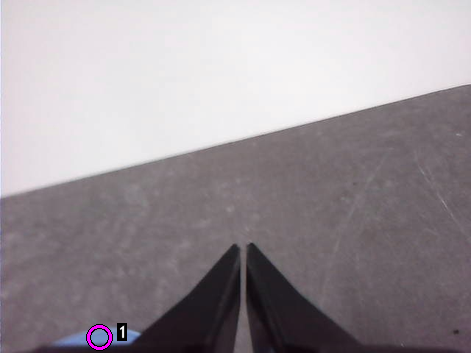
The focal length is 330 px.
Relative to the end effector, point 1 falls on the left.
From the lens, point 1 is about 31.6 cm away.
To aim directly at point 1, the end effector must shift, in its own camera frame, down.
